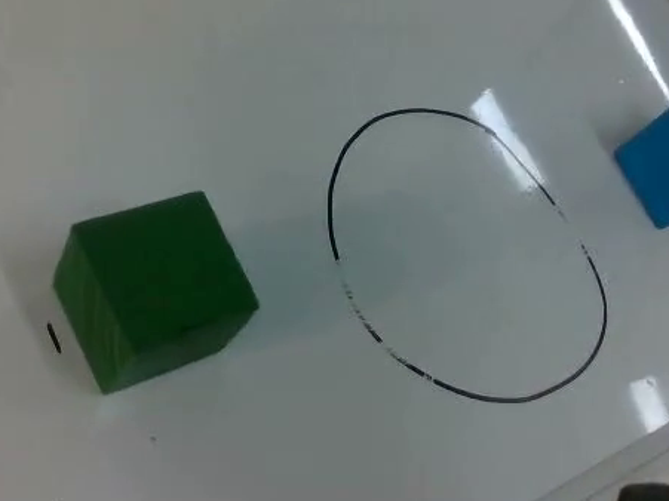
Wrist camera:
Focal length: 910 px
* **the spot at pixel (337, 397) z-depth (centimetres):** 37
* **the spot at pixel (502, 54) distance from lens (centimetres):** 52
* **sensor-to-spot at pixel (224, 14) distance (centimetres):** 45
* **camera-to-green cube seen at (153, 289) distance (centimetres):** 30
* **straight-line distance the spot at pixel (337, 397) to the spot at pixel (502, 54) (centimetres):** 24
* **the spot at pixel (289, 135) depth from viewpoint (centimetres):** 43
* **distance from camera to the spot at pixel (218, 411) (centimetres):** 35
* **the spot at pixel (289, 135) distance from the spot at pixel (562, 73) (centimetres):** 19
